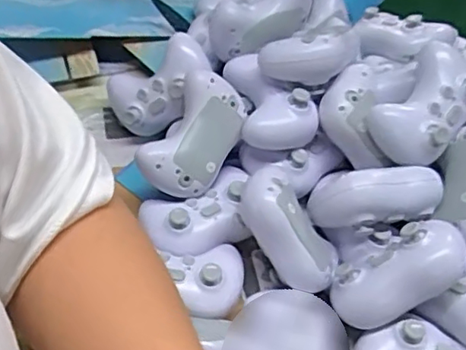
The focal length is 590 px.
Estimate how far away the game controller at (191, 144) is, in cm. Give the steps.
Edge pixels: (229, 84), (158, 190)
True span ~ 11.4 cm
Span in the image = sqrt((229 - 158)**2 + (190 - 84)**2) = 128 px
Depth = focal length * true span / span in the image = 590 * 11.4 / 128 = 52.5 cm
